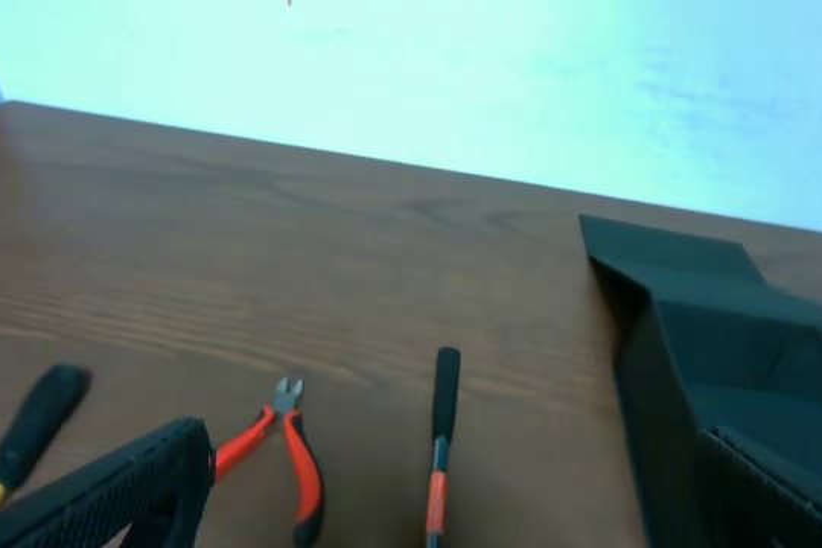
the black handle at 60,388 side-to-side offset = left: 0.23 metres
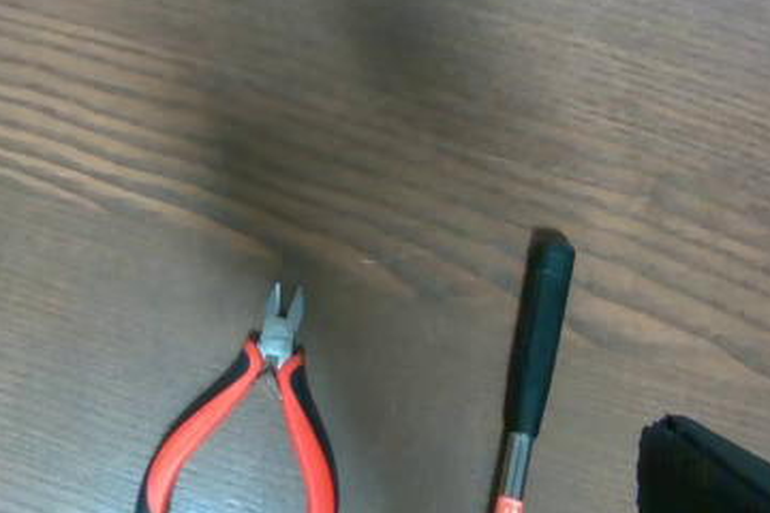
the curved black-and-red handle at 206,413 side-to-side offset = left: 0.04 metres
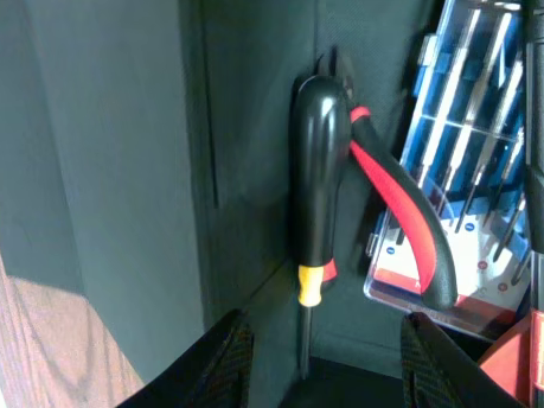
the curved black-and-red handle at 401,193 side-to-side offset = right: 0.03 metres
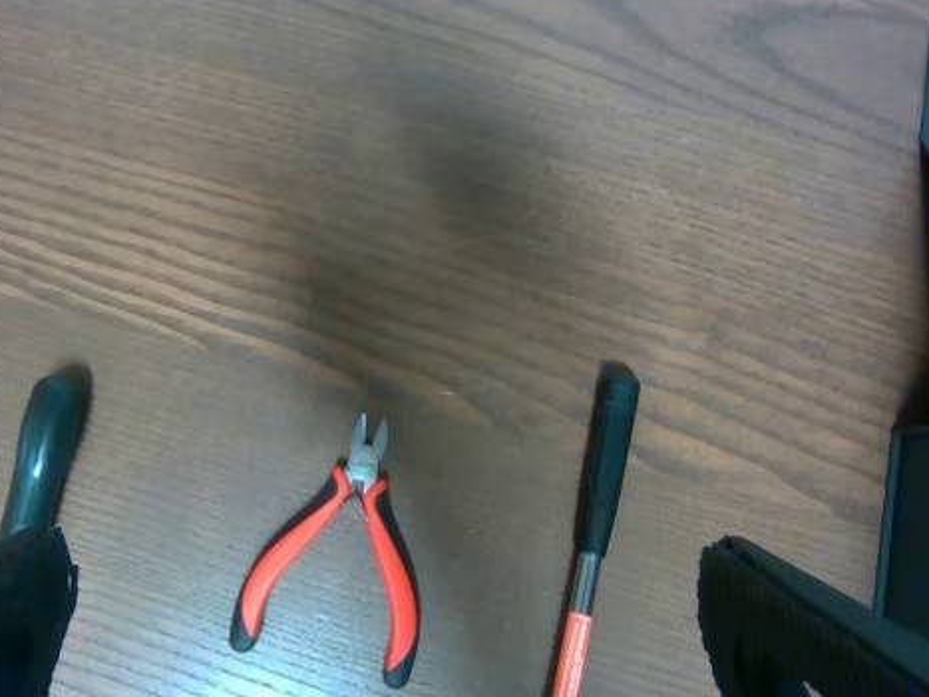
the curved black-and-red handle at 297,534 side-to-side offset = left: 0.04 metres
